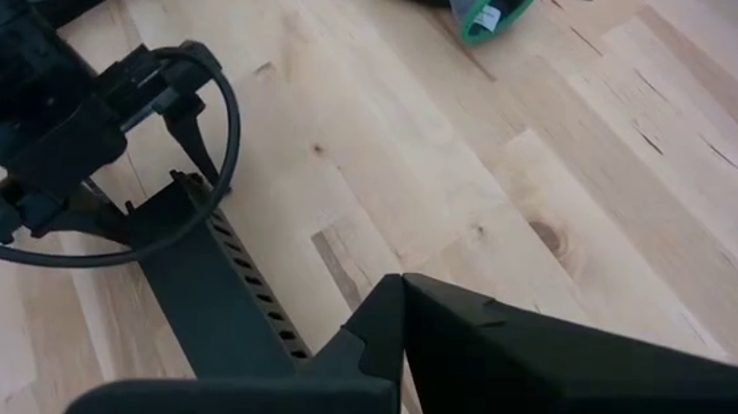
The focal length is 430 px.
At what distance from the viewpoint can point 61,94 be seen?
0.709ft

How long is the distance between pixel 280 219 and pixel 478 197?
144 mm

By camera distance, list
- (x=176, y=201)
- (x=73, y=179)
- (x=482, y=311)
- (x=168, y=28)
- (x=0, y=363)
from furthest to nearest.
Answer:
(x=168, y=28) > (x=0, y=363) > (x=176, y=201) > (x=73, y=179) > (x=482, y=311)

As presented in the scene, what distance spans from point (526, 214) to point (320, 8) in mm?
249

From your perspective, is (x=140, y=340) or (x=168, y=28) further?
(x=168, y=28)

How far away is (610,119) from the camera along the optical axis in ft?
0.997

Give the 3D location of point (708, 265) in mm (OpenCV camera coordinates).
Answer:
(209, 36, 263)

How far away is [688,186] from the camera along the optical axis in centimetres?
28.1

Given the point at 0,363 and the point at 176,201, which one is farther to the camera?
the point at 0,363

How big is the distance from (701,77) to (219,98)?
0.365m

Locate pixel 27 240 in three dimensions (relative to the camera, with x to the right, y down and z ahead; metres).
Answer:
(-0.285, 0.028, 0.345)

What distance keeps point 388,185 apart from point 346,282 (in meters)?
0.077

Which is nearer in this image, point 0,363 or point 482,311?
point 482,311

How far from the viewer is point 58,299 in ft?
1.058

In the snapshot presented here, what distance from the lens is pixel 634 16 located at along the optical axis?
0.328 m

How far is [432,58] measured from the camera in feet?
1.122

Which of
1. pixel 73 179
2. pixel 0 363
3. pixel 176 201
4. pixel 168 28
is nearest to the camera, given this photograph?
pixel 73 179

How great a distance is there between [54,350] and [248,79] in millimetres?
259

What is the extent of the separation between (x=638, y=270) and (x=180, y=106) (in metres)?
0.308

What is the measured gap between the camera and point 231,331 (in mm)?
251

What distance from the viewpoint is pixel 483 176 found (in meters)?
0.304

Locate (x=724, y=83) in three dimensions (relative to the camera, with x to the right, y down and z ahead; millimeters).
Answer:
(246, -86, 300)

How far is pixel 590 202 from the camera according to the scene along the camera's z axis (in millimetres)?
287
